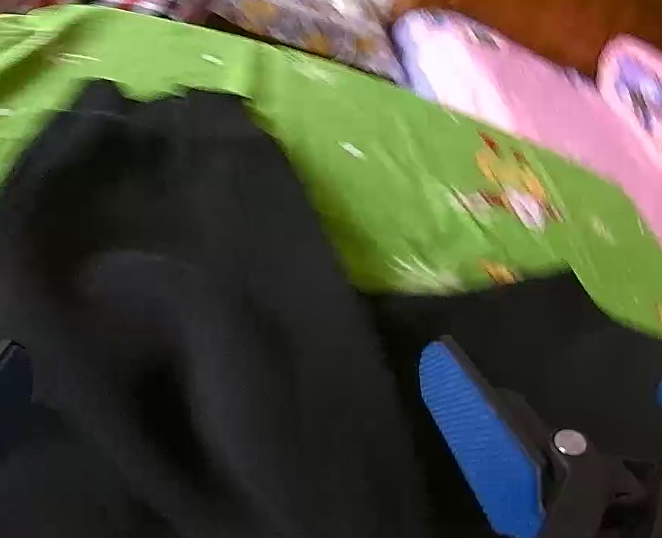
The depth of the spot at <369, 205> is 347 mm.
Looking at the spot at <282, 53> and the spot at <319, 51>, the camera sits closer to the spot at <282, 53>.
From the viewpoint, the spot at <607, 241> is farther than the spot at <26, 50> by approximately 204 mm.
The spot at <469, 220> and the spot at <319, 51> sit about 930 mm from each other.
